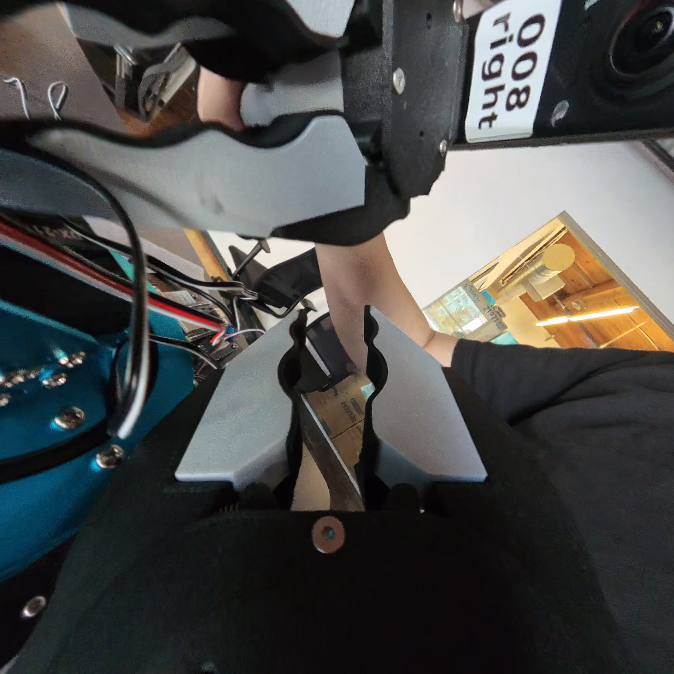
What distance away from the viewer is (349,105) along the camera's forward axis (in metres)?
0.10

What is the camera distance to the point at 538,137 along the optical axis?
0.10 metres

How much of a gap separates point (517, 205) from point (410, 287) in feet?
3.01

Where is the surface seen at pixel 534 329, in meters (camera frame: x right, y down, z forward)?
(2.535, -0.107, 3.665)

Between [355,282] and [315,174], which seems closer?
[315,174]

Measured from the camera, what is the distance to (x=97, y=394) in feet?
0.27

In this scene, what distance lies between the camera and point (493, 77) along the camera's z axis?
105 mm

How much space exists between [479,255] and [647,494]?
7.278 feet

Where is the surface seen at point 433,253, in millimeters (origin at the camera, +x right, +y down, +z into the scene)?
(742, -652, 2208)

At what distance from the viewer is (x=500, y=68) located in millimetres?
102

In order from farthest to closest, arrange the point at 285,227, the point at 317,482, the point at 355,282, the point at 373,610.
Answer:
the point at 317,482 > the point at 355,282 > the point at 285,227 > the point at 373,610

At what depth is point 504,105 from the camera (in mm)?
105

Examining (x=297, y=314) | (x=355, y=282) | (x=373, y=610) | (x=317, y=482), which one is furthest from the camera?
(x=317, y=482)

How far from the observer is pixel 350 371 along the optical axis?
2.00 metres

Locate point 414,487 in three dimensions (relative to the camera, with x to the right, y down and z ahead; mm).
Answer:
(16, 32, 61)

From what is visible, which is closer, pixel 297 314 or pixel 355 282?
pixel 297 314

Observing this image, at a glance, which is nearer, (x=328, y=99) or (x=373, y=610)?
(x=373, y=610)

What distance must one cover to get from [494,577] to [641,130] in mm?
116

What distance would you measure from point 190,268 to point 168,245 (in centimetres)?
3.4

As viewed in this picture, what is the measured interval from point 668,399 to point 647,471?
0.214ft

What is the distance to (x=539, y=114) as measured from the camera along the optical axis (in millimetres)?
96

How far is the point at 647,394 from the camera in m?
0.23

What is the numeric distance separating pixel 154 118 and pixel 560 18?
18.185 feet
